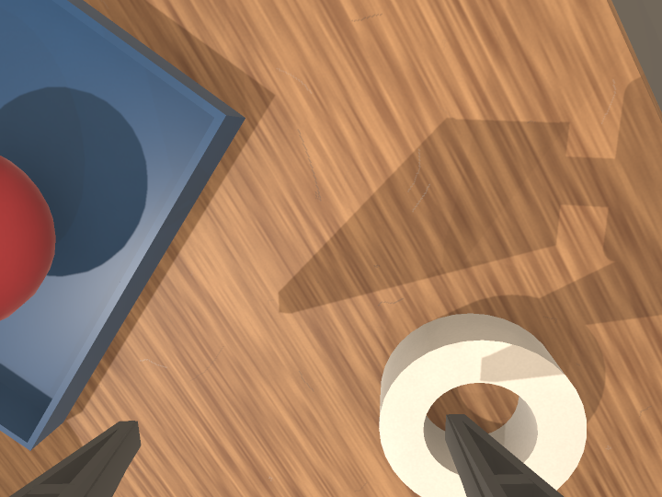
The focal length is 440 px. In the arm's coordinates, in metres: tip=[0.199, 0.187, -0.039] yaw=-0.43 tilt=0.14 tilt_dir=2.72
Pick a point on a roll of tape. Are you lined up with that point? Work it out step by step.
Roll of tape: pixel (469, 360)
Spot straight below the gripper: (319, 349)
Error right in the image ≈ 0.045 m
Error up in the image ≈ 0.009 m, after correcting for the viewing angle (in raw pixels, the point is below the landing spot)
Image right, in the arm's axes = (cos(yaw), sin(yaw)) = (cos(-0.43), sin(-0.43)) = (0.909, -0.417)
Image up, in the arm's axes = (-sin(yaw), cos(yaw)) = (0.417, 0.909)
Move = error right × image right + error up × image up = 0.045 × (0.909, -0.417) + 0.009 × (0.417, 0.909) = (0.045, -0.011) m
New position = tip + move = (0.199, 0.187) + (0.045, -0.011) = (0.244, 0.176) m
Length of the move = √(0.045² + (-0.011)²) = 0.046 m
Lined up (within 0.02 m)? 0.046 ≥ 0.02, so no
